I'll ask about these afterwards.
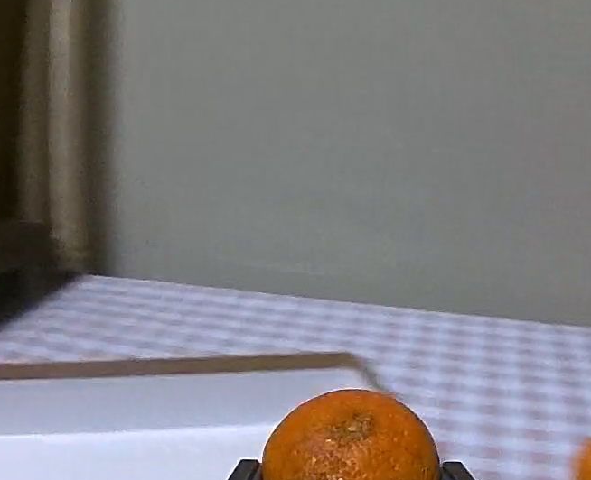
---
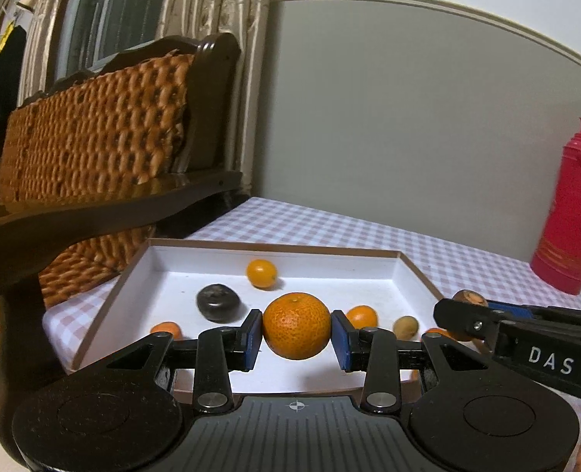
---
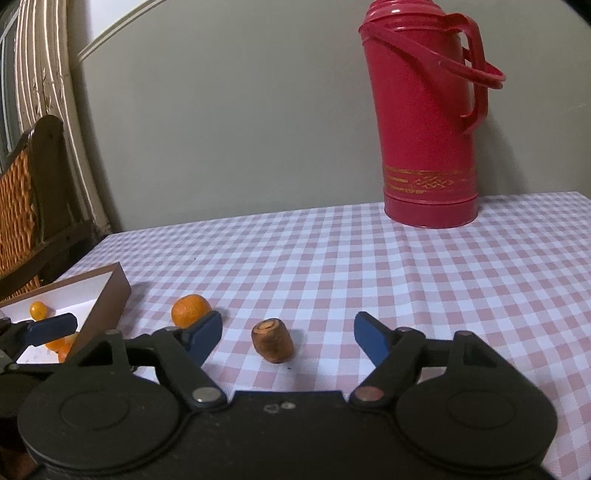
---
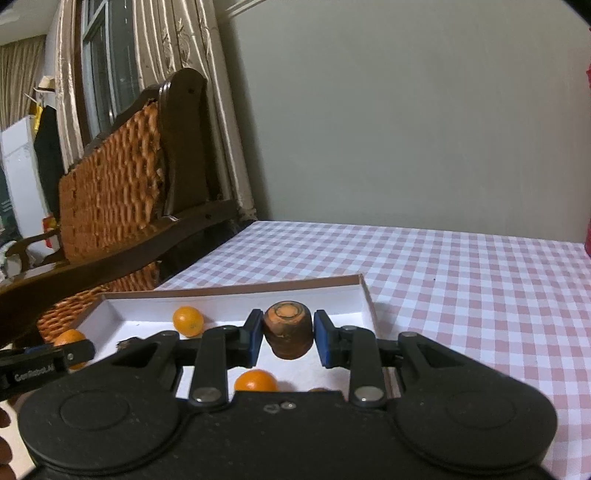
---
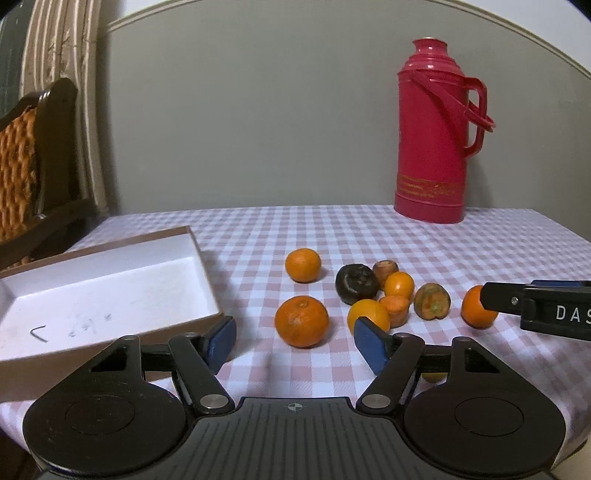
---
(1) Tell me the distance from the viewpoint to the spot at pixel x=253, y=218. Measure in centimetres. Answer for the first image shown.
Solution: 70.7 centimetres.
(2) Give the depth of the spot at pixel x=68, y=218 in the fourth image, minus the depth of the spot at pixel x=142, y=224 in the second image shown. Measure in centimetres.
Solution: 81.2 centimetres.
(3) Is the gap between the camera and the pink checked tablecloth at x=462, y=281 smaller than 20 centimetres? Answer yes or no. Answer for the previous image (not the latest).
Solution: No.
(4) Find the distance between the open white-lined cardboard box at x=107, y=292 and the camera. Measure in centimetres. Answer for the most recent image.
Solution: 27.4 centimetres.
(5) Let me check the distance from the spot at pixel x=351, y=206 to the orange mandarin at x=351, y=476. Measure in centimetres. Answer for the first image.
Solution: 55.7 centimetres.
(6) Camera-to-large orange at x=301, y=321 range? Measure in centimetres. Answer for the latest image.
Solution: 19.7 centimetres.
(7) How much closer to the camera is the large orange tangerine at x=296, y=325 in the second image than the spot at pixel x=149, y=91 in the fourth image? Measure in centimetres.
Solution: 44.6 centimetres.
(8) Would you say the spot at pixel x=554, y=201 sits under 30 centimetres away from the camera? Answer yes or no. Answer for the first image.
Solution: No.
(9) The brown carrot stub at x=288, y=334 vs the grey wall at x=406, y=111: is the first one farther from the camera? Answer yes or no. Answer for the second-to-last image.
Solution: No.
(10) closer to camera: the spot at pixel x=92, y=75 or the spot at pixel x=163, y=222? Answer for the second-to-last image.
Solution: The spot at pixel x=163, y=222.
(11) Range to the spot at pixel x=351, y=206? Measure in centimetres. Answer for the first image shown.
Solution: 67.3 centimetres.
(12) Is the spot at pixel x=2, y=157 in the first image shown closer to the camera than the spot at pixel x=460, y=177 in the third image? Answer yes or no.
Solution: No.
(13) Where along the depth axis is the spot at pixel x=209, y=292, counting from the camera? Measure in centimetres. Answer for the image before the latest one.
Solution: 28.2 centimetres.
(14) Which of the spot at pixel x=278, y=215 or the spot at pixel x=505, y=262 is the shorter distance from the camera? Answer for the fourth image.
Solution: The spot at pixel x=505, y=262.
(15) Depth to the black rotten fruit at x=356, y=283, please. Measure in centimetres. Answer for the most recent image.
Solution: 25.2 centimetres.
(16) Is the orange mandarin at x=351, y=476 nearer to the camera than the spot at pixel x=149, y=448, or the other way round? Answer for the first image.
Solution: The orange mandarin at x=351, y=476.
